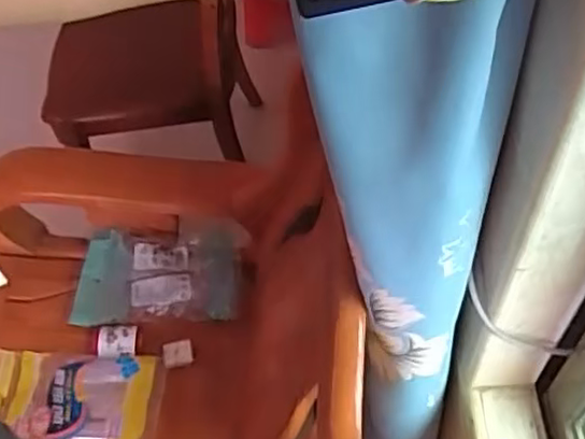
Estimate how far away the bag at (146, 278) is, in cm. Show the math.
Edge pixels: (79, 278), (243, 278)
True size: about 31.1 cm
Size in pixels = 243 - 79 = 164 px
Focal length: about 700 px
Depth = focal length * true size / size in pixels = 700 * 31.1 / 164 = 132.7 cm
